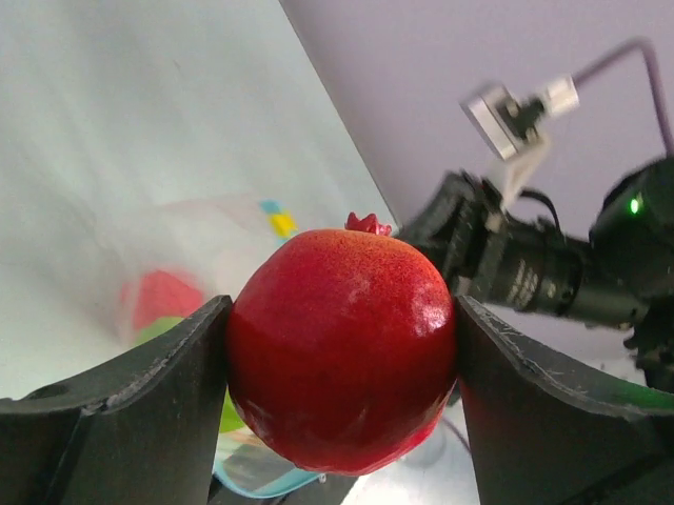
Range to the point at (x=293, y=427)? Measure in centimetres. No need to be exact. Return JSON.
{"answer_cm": 12}

